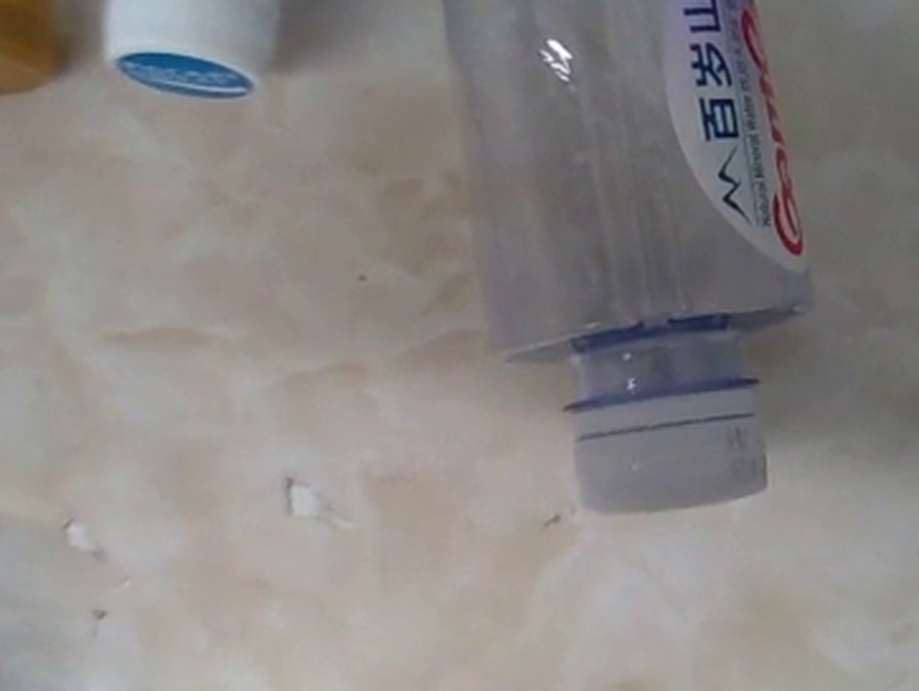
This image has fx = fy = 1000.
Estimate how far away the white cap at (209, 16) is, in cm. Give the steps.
True size ≈ 2.9 cm
Endpoints: (108, 4), (276, 25)
Size in pixels = √((276 - 108)² + (25 - 4)²) = 169 px
Depth = focal length × true size / size in pixels = 1000 × 2.9 / 169 = 17.2 cm
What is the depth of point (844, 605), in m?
0.192
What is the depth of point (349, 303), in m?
0.210
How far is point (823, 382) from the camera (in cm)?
19.5
